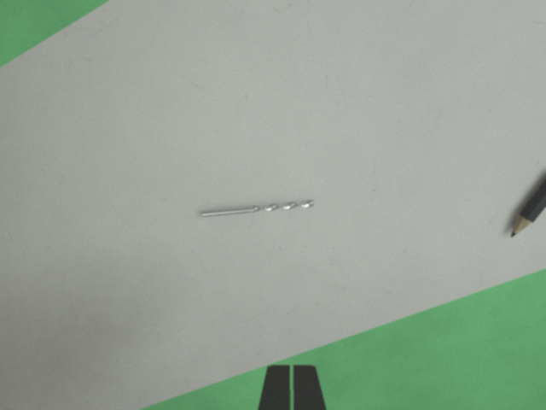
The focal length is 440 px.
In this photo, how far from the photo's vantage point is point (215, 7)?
0.18 m

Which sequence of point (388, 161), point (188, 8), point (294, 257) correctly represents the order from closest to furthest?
point (188, 8), point (388, 161), point (294, 257)

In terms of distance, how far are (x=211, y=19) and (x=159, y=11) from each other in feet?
0.07

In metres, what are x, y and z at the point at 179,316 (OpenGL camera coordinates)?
(-0.053, -0.063, -0.249)

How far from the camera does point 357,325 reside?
0.809ft

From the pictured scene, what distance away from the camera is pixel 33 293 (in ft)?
0.81

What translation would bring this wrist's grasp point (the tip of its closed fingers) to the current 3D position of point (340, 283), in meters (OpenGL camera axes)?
(0.031, 0.005, -0.113)

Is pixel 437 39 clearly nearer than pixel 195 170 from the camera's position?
Yes

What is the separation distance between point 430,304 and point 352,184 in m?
0.08

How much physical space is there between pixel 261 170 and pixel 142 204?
0.06 meters

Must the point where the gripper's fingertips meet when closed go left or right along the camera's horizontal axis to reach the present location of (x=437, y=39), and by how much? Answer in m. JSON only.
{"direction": "right", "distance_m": 0.062}

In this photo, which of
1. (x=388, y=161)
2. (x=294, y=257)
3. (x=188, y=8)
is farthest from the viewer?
(x=294, y=257)

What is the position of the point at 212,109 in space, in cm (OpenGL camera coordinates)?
(-2.7, 4.3, -19.9)

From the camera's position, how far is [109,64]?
19.2cm

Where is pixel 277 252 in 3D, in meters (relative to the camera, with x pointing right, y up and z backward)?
(0.002, -0.024, -0.229)

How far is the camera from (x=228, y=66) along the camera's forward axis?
0.625 feet

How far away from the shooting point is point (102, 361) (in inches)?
10.50

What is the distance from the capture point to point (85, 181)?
21.7 centimetres

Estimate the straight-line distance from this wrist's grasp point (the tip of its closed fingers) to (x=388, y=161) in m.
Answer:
0.12

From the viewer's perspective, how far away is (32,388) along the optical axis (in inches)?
10.99

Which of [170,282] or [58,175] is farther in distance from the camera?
[170,282]

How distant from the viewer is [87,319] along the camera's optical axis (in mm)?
253

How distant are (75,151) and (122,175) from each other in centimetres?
2.4

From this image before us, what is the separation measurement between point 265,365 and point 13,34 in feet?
0.69

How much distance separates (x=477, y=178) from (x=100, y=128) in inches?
6.96
